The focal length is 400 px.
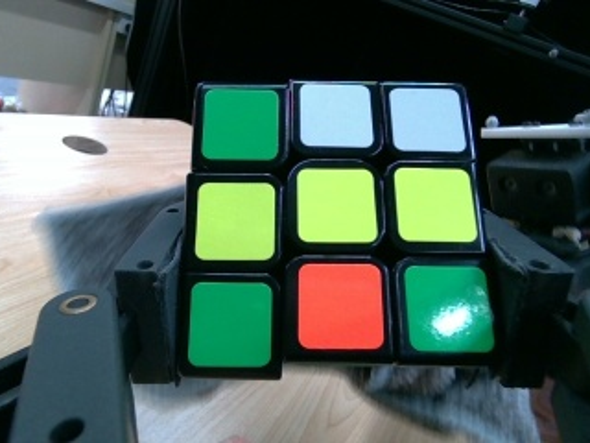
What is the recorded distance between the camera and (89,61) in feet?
5.455

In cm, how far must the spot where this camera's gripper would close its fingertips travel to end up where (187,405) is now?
15.7

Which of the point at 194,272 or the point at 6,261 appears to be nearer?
the point at 194,272

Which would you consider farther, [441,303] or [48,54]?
[48,54]

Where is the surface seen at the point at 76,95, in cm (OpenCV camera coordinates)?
(-97.0, -56.0, 173.0)

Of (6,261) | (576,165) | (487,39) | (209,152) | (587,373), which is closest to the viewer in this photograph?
(587,373)

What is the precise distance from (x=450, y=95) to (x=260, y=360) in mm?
75

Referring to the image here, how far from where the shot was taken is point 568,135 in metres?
0.191

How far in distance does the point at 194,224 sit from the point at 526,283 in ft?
0.218

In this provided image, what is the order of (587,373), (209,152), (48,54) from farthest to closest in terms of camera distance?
1. (48,54)
2. (209,152)
3. (587,373)

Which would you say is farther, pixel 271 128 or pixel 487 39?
pixel 487 39

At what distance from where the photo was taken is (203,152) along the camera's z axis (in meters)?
0.090

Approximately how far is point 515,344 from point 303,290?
0.042 meters

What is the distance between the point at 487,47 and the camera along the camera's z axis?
3.427ft

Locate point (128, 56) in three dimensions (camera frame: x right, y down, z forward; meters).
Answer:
(-0.638, -0.631, 1.498)

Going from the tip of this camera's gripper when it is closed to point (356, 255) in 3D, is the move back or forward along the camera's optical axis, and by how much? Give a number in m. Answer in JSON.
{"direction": "back", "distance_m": 0.028}

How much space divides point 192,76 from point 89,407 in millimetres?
1480

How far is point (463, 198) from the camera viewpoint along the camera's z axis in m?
0.089

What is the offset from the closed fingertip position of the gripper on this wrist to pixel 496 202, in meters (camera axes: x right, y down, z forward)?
(0.101, -0.018, 0.100)

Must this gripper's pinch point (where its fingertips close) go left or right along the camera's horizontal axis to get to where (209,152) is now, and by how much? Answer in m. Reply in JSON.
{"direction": "left", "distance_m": 0.025}

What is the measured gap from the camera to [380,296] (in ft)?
0.271

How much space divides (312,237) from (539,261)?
44mm

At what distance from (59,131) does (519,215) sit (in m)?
0.474

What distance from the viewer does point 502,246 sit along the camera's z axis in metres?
0.085

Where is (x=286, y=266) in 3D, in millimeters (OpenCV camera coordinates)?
(-2, 10, 86)

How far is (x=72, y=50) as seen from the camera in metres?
1.598

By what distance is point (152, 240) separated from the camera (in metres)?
0.083
